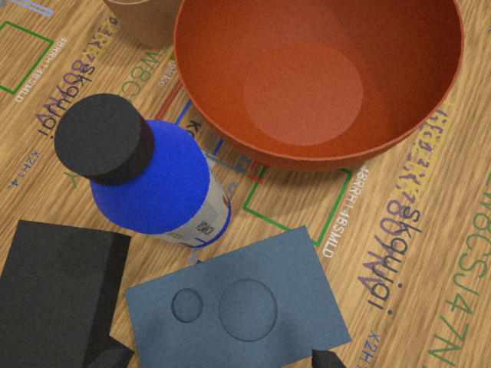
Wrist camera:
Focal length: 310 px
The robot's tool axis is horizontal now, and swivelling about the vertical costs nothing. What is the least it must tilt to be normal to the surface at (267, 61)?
Around 90°
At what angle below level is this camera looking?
Around 73°
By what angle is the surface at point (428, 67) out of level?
Around 70°
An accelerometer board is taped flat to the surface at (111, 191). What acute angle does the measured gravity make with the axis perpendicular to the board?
Around 63°
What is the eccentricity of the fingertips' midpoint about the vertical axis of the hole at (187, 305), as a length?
Around 0.038m
